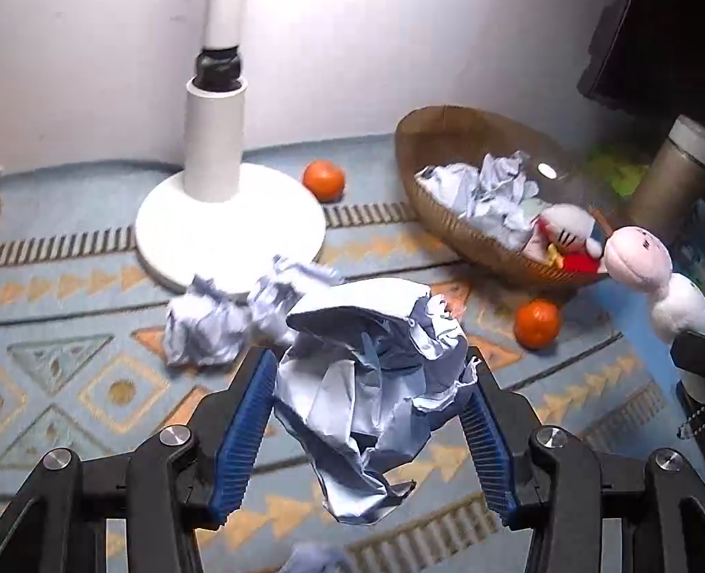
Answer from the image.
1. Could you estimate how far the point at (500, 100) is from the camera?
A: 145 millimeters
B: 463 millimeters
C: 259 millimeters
B: 463 millimeters
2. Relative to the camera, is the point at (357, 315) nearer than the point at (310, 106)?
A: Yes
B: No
A: Yes
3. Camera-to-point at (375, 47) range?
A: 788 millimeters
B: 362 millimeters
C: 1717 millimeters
B: 362 millimeters
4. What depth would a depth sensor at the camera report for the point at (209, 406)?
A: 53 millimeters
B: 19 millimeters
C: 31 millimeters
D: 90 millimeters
D: 90 millimeters
